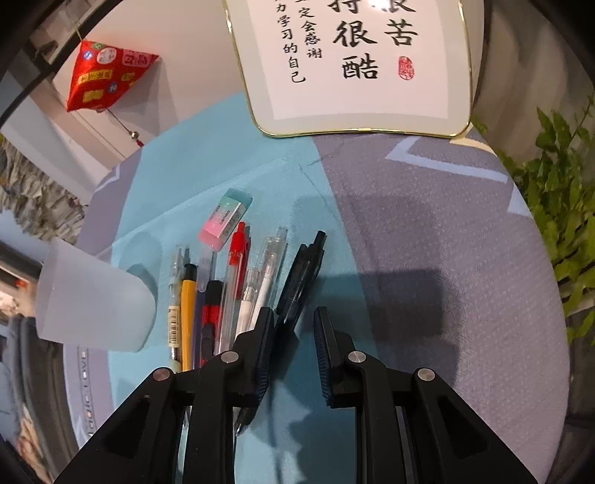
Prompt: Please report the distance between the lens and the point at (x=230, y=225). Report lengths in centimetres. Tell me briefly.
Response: Maybe 16 cm.

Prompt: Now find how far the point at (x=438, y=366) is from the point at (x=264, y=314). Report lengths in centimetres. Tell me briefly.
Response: It's about 10 cm.

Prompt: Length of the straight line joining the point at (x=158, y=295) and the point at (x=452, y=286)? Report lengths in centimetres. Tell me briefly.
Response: It's about 21 cm.

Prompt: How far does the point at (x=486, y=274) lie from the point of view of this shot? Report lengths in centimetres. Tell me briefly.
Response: It's 10 cm away.

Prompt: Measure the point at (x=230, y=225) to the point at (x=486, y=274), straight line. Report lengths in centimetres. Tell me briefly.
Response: Around 18 cm, point to point.

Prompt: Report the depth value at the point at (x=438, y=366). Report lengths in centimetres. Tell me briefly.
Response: The depth is 10 cm.

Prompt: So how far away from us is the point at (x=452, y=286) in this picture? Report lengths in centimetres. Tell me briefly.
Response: Around 11 cm.

